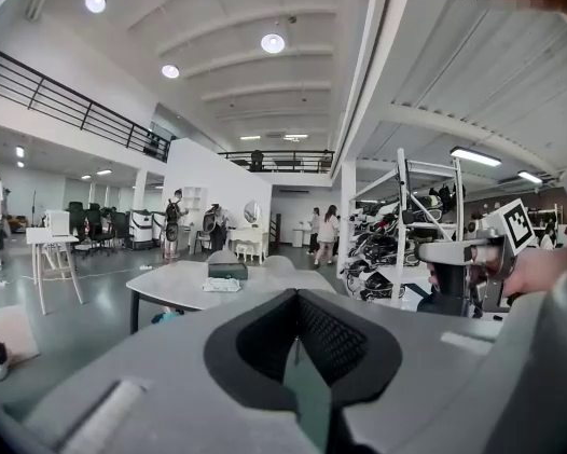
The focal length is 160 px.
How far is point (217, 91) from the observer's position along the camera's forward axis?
17.714 feet

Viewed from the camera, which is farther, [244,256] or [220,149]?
[220,149]

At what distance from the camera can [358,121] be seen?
175.8cm

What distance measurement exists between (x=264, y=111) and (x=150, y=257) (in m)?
7.427

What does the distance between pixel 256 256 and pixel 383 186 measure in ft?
11.819

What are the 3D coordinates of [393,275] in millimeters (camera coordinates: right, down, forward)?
(937, 440, 1208)

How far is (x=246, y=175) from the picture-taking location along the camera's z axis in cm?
455.8

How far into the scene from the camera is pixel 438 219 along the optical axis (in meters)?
0.982

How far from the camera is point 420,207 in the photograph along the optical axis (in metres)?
0.987

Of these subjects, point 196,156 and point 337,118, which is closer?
point 196,156

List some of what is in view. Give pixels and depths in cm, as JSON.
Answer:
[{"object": "table", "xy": [177, 286], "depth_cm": 84.1}]

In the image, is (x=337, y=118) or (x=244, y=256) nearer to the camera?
(x=244, y=256)

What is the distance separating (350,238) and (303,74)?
19.472ft

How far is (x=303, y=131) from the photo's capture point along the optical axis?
810.3cm

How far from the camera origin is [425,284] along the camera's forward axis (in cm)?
156.8

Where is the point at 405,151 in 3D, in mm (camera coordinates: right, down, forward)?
(2538, -1524, 2613)

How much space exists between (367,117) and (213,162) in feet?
15.046

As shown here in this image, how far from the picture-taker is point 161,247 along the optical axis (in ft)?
14.968
